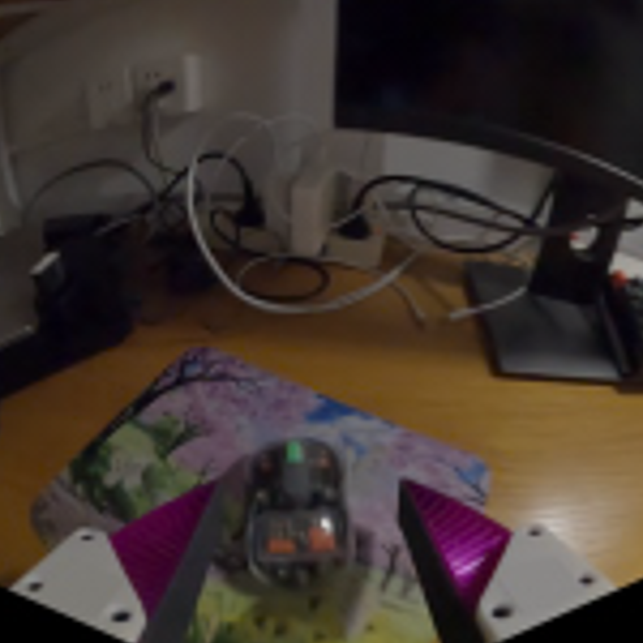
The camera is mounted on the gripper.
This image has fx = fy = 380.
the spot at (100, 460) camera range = 221mm
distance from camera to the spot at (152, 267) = 422mm
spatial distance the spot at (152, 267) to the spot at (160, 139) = 211mm
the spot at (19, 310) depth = 279mm
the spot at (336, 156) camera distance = 434mm
